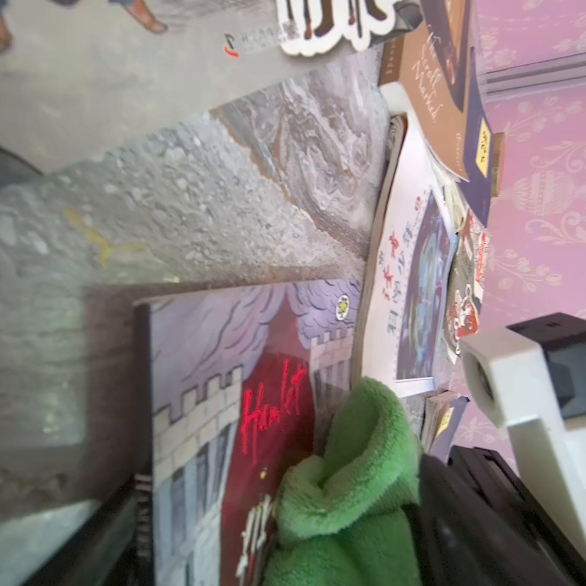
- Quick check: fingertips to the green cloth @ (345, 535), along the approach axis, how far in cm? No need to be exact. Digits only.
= 2
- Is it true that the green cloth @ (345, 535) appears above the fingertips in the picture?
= no
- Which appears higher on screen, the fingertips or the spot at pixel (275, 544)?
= the fingertips
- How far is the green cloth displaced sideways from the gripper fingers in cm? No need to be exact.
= right by 2
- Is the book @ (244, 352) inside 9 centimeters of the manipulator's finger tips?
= yes
